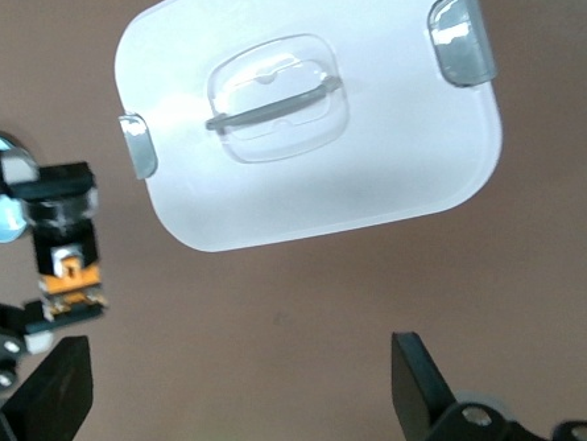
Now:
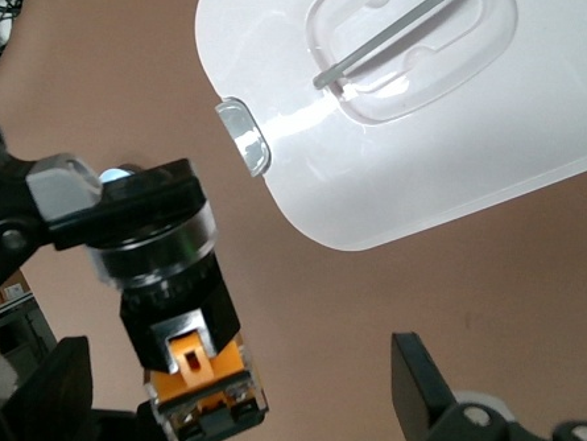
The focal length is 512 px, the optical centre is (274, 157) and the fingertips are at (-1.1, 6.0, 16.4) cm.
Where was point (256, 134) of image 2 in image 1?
[149, 147]
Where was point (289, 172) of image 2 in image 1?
[169, 182]
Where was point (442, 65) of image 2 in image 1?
[297, 135]
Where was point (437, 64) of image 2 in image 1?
[293, 133]
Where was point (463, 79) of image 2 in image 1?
[309, 149]
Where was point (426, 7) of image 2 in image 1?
[294, 99]
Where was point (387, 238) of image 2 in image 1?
[232, 245]
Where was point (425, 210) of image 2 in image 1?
[264, 231]
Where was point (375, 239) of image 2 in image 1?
[223, 245]
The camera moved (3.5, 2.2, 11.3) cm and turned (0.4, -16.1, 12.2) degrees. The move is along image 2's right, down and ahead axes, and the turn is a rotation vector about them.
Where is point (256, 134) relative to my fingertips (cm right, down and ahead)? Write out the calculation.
In image 1: (149, 147)
Lens distortion: small
With the camera's turn undone = (149, 147) rotated by (-0.4, 16.1, -12.2) degrees = (295, 162)
Parallax in x = 295 - 256 = 39 px
Pixels from centre = 295 - 274 = 21 px
Depth = (focal length * move right - pixels from centre * move ahead) / parallax = (512 * 3.5 - 21 * 11.3) / 39 = (1792 - 237.3) / 39 = 1554.7 / 39 = 39.9 cm
Right of the camera = (x - centre x) * depth / focal length = (256 - 274) * 39.9 / 512 = -1.4 cm
Down from the camera = (y - centre y) * depth / focal length = (134 - 157) * 39.9 / 512 = -1.8 cm
From the fingertips = (right, down, depth) - fingertips = (-1.4, -1.8, 39.9) - (-1.1, 6.0, 16.4) = (-0.3, -7.8, 23.5) cm
Between the fingers? no
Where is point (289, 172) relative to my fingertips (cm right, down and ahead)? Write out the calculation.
In image 1: (169, 182)
Lens distortion: small
With the camera's turn undone = (169, 182) rotated by (-0.4, 16.1, -12.2) degrees = (321, 191)
Parallax in x = 321 - 289 = 32 px
Pixels from centre = 321 - 274 = 47 px
Depth = (focal length * move right - pixels from centre * move ahead) / parallax = (512 * 3.5 - 47 * 11.3) / 32 = (1792 - 531.1) / 32 = 1260.9 / 32 = 39.4 cm
Right of the camera = (x - centre x) * depth / focal length = (289 - 274) * 39.4 / 512 = 1.2 cm
Down from the camera = (y - centre y) * depth / focal length = (172 - 157) * 39.4 / 512 = 1.2 cm
From the fingertips = (right, down, depth) - fingertips = (1.2, 1.2, 39.4) - (-1.1, 6.0, 16.4) = (2.3, -4.8, 23.0) cm
Between the fingers? no
